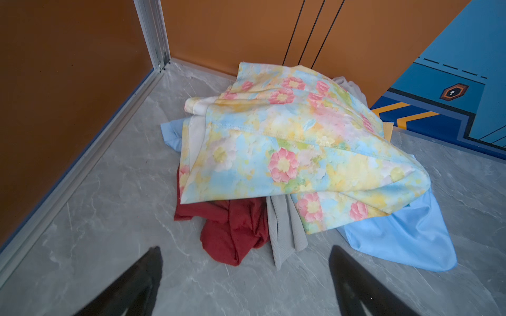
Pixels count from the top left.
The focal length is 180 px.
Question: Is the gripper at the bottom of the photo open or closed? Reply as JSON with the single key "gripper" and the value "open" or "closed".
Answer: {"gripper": "open"}

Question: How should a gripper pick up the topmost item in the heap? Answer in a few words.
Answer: Pinch a raised fold and lift slowly.

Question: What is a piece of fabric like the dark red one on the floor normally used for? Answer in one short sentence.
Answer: Fabric like that is normally used for clothing or for wiping and covering things.

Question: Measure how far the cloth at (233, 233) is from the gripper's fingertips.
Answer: 18 cm.

